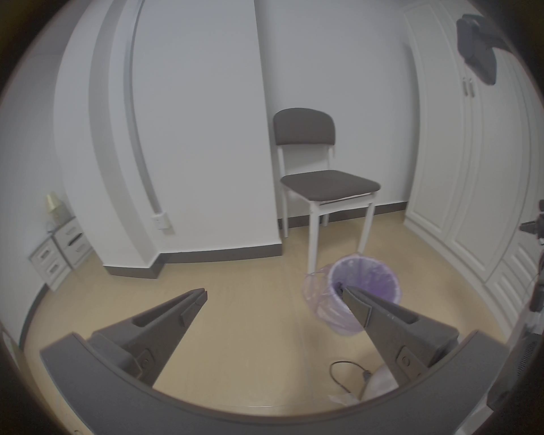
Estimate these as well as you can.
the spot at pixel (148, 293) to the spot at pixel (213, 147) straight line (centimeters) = 86
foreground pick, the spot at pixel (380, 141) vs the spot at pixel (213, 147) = spot at pixel (213, 147)
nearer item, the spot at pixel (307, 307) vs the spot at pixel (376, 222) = spot at pixel (307, 307)
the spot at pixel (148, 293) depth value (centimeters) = 62
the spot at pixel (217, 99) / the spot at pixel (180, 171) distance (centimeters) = 36
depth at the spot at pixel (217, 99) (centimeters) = 48
